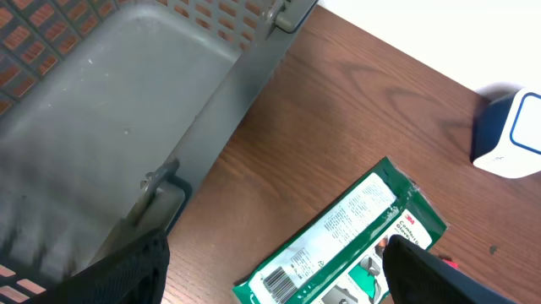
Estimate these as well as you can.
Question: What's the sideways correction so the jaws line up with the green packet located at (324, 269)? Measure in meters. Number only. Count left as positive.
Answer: -0.067

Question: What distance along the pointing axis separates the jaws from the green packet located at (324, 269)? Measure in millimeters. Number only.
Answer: 181

